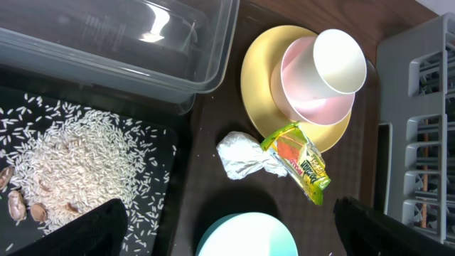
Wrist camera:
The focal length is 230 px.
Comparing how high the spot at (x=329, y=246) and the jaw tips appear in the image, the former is lower.
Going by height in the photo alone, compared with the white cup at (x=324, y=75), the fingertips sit lower.
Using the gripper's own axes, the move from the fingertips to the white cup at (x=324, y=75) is 10.9 centimeters to the right, 1.2 centimeters up and 19.2 centimeters forward.
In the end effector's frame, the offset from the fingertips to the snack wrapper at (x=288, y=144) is 7.1 centimeters to the right, 6.7 centimeters down and 17.0 centimeters forward.
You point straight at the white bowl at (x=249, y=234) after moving 2.4 centimeters to the right and 16.2 centimeters down.
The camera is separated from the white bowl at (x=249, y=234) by 27.5 centimeters.
